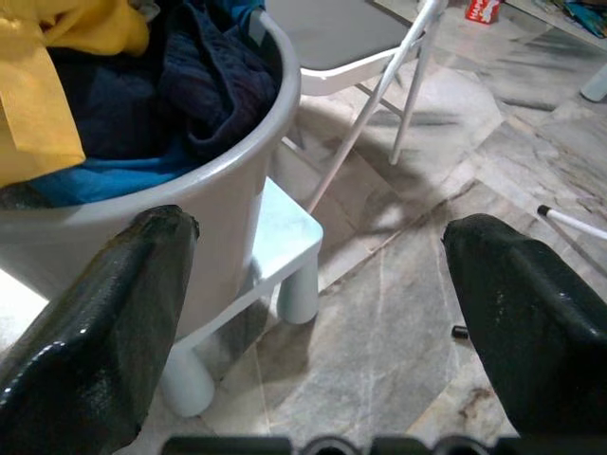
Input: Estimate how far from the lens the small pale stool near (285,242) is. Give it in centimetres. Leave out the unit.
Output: 58.1
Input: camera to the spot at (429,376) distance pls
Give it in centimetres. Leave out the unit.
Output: 78.9
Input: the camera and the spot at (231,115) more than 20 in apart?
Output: no
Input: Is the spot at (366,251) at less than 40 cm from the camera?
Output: no
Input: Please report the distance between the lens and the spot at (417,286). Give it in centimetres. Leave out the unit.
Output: 90.7
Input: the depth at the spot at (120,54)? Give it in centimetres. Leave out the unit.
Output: 26.2
